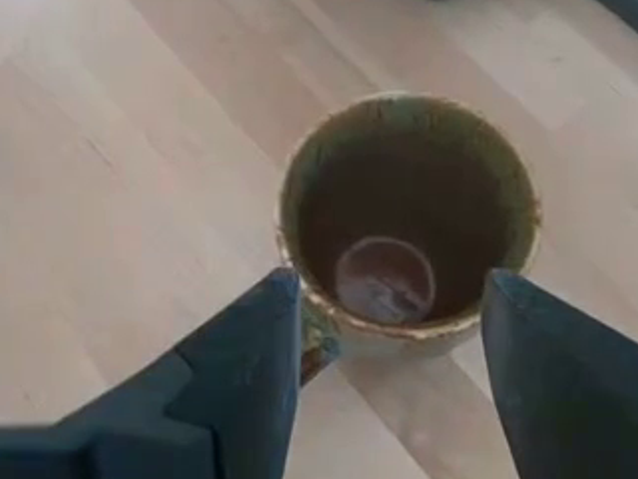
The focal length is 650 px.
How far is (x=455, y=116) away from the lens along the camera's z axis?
25.8 centimetres

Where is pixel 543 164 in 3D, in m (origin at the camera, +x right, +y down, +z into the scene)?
(0.131, -0.044, 0.372)

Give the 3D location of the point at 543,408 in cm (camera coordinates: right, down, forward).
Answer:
(3.0, 2.2, 8.6)

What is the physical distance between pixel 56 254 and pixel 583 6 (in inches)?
14.19

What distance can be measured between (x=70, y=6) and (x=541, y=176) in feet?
1.036

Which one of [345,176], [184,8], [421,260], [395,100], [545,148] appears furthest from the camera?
[184,8]

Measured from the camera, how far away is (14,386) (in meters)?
0.329

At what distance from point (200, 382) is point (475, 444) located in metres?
0.278

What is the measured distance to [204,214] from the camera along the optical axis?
362 millimetres

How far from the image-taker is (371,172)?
29.0 cm

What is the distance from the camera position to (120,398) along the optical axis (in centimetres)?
6.6

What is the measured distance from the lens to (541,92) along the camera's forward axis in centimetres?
39.0

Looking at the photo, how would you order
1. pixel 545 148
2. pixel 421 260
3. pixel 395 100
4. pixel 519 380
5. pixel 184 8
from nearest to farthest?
pixel 519 380 → pixel 395 100 → pixel 421 260 → pixel 545 148 → pixel 184 8

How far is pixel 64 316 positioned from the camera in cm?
34.2

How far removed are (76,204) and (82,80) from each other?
83mm

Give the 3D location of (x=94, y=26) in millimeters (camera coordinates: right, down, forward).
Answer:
(-144, -137, 408)

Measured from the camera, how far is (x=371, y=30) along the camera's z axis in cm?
40.7

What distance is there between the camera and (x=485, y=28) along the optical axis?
0.407 meters

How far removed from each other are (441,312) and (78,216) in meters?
0.204

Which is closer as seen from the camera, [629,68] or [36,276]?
[36,276]

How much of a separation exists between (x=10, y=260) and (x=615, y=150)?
34.8 cm

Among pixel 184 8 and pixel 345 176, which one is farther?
pixel 184 8

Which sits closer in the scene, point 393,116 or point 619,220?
point 393,116
